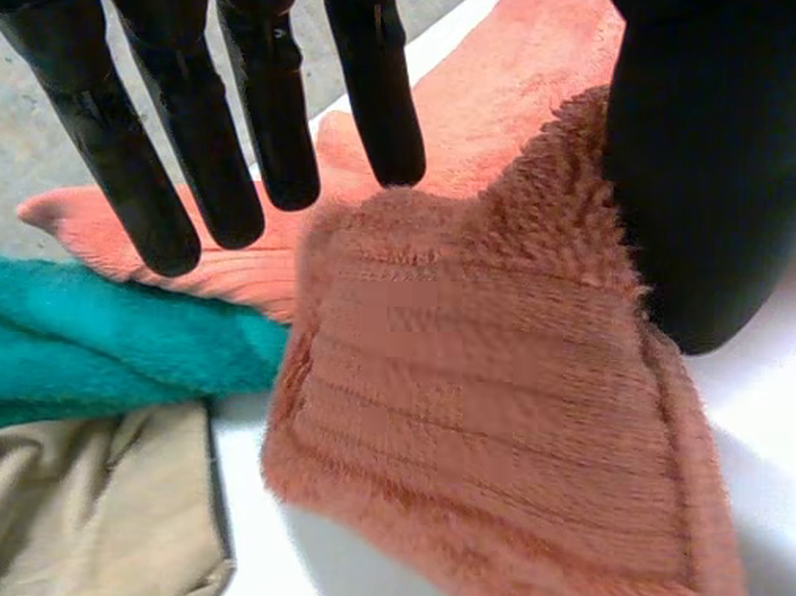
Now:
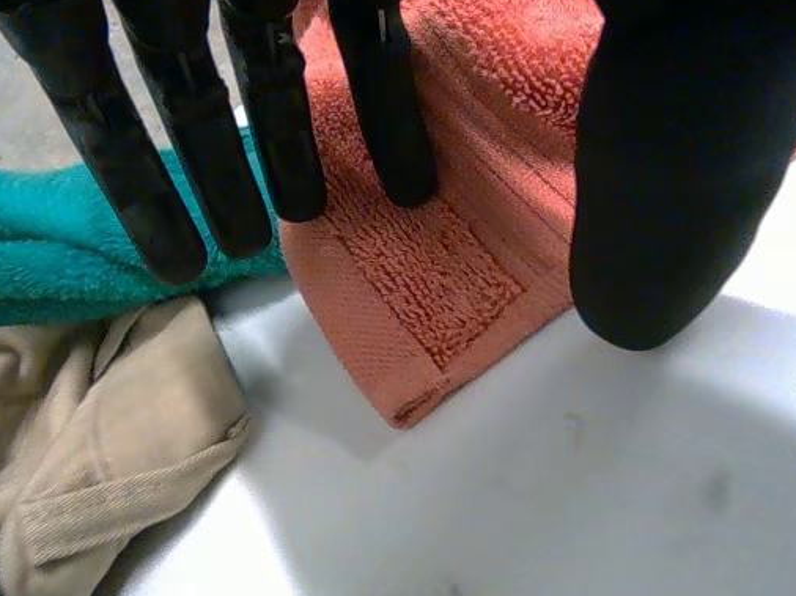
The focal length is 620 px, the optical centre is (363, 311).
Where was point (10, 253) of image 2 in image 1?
[39, 361]
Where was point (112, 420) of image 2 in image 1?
[110, 557]
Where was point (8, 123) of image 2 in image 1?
[57, 161]
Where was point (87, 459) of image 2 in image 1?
out of view
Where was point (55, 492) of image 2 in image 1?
out of view
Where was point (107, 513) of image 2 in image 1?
out of view
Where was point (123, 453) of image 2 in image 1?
out of view
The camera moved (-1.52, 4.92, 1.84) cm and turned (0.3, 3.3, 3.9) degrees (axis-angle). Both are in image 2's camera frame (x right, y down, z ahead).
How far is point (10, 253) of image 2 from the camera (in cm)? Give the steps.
In image 1: (39, 361)
Lens distortion: small
With the camera's turn undone = (39, 361) rotated by (-0.3, -3.3, -3.9) degrees = (-4, 390)
Disparity in y = 390 - 253 = 137 px
Pixels from centre = 390 - 311 = 79 px
Depth = (focal length * move down - pixels from centre * move ahead) / disparity = (620 * 4.92 - 79 * 1.84) / 137 = (3050.4 - 145.36) / 137 = 2905.04 / 137 = 21.2 cm
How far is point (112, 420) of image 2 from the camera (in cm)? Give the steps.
In image 1: (110, 557)
Lens distortion: small
With the camera's turn undone = (110, 557) rotated by (-0.3, -3.3, -3.9) degrees = (85, 585)
Disparity in y = 585 - 420 = 165 px
Pixels from centre = 585 - 311 = 274 px
Depth = (focal length * move down - pixels from centre * move ahead) / disparity = (620 * 4.92 - 274 * 1.84) / 165 = (3050.4 - 504.16) / 165 = 2546.24 / 165 = 15.4 cm
